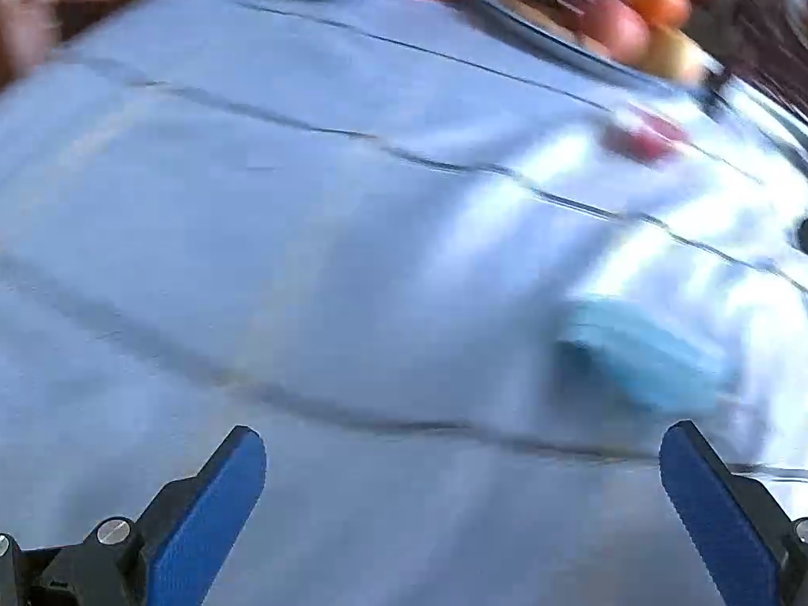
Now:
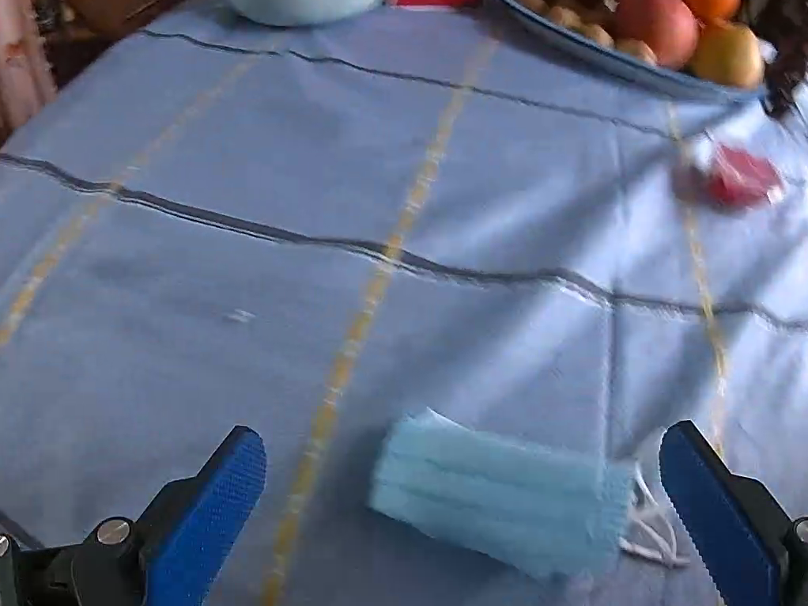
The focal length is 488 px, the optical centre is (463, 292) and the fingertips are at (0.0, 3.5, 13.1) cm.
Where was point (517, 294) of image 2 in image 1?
[473, 178]
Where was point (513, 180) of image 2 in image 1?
[475, 117]
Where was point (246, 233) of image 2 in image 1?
[269, 121]
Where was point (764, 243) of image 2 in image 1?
[672, 185]
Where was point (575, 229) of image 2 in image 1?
[520, 152]
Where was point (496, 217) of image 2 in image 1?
[459, 135]
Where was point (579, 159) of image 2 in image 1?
[530, 113]
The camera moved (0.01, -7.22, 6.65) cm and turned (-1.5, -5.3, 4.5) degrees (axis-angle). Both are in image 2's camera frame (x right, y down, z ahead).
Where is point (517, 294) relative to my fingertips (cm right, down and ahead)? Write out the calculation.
Match in image 1: (473, 178)
Lens distortion: small
Without the rotation = (473, 178) rotated by (1.5, 5.3, -4.5) degrees = (509, 162)
Disparity in y = 162 - 294 = -132 px
Pixels from centre = 162 - 292 = -130 px
Depth = (focal length × move down - pixels from centre × move ahead) / disparity = (488 × (-7.22) - (-130) × 6.65) / (-132) = (-3523.36 - (-864.5)) / (-132) = -2658.86 / (-132) = 20.1 cm
Right of the camera = (x - centre x) × depth / focal length = (517 - 463) × 20.1 / 488 = 2.2 cm
Down from the camera = (y - centre y) × depth / focal length = (294 - 292) × 20.1 / 488 = 0.1 cm
Offset = (right, down, depth) - fingertips = (2.2, 0.1, 20.1) - (0.0, 3.5, 13.1) = (2.2, -3.4, 7.0) cm
Would the fingertips close on that exact spot? no
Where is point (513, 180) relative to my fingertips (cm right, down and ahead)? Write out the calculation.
Match in image 1: (475, 117)
Lens distortion: too large to triangulate
Depth by eye ≈ 24.9 cm
Right of the camera = (x - centre x) × depth / focal length = (513 - 463) × 24.9 / 488 = 2.6 cm
Down from the camera = (y - centre y) × depth / focal length = (180 - 292) × 24.9 / 488 = -5.7 cm
Offset = (right, down, depth) - fingertips = (2.6, -5.7, 24.9) - (0.0, 3.5, 13.1) = (2.6, -9.2, 11.8) cm
Would the fingertips close on that exact spot? no
